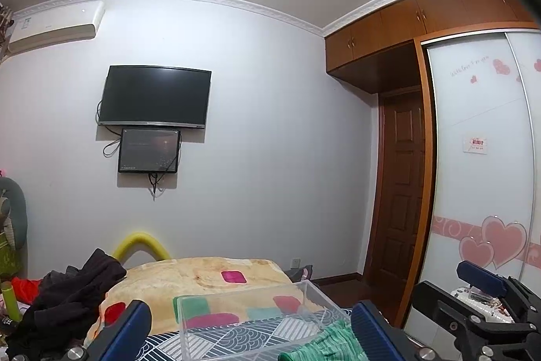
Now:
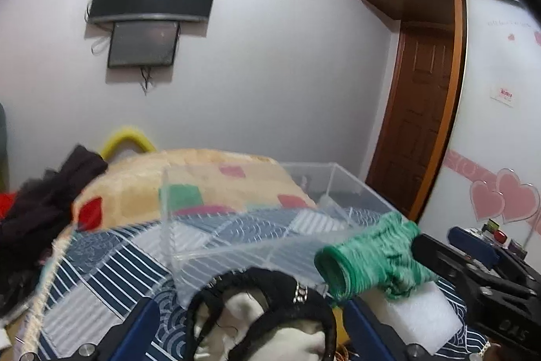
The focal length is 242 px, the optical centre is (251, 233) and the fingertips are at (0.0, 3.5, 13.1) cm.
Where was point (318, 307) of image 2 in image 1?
out of view
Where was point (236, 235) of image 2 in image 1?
[232, 343]
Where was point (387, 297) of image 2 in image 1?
out of view
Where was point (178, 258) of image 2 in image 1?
out of view
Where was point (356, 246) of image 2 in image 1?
[303, 350]
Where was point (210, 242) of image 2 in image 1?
[214, 348]
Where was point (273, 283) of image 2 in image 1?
out of view
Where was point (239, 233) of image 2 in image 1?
[234, 341]
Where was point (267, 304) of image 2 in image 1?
out of view
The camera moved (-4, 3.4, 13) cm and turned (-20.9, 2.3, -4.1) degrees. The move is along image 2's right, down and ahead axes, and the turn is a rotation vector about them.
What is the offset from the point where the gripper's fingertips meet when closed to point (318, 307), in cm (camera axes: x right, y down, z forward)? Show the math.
Same point in image 1: out of view, so can't triangulate
Depth ≈ 12.2 cm
Right of the camera ≈ 3.6 cm
Down from the camera ≈ 4.0 cm
From the fingertips = (right, down, depth) − fingertips = (3.6, 4.0, 12.2) − (0.0, 3.5, 13.1) = (3.6, 0.5, -0.9) cm
Between the fingers? maybe
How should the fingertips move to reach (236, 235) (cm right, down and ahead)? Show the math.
Same point in image 1: (232, 343)
Lens distortion: too large to triangulate
Depth ≈ 30.0 cm
Right of the camera = (x − centre x) × depth ÷ focal length = (236 − 251) × 30.0 ÷ 242 = -1.9 cm
Down from the camera = (y − centre y) × depth ÷ focal length = (235 − 233) × 30.0 ÷ 242 = 0.2 cm
From the fingertips = (right, down, depth) − fingertips = (-1.9, 0.2, 30.0) − (0.0, 3.5, 13.1) = (-1.9, -3.3, 16.9) cm
Between the fingers? no
